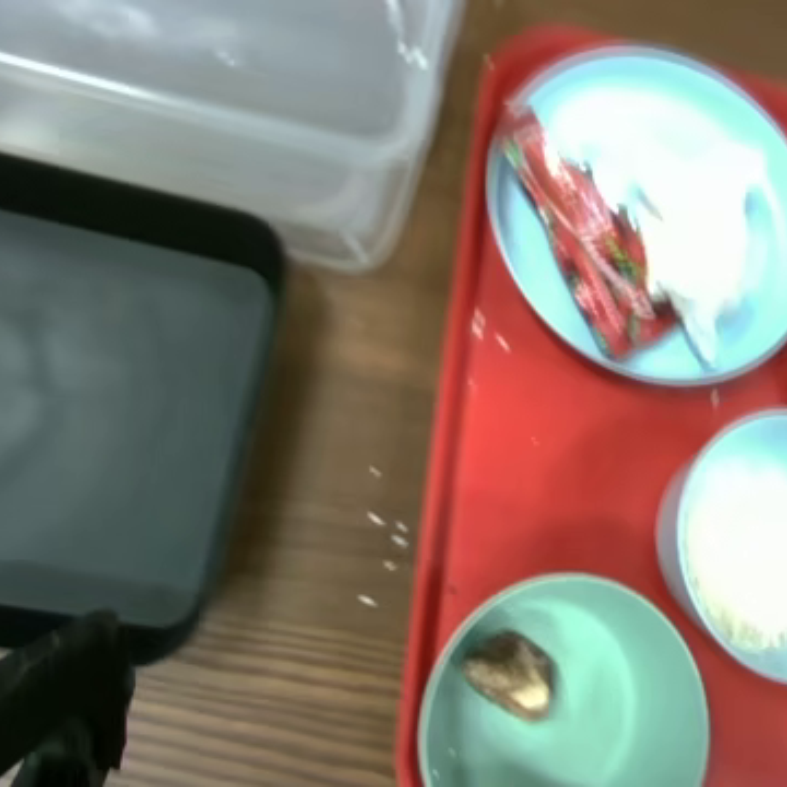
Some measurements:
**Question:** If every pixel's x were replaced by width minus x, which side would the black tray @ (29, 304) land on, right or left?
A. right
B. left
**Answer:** A

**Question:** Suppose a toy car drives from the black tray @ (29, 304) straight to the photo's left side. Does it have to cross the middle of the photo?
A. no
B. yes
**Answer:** A

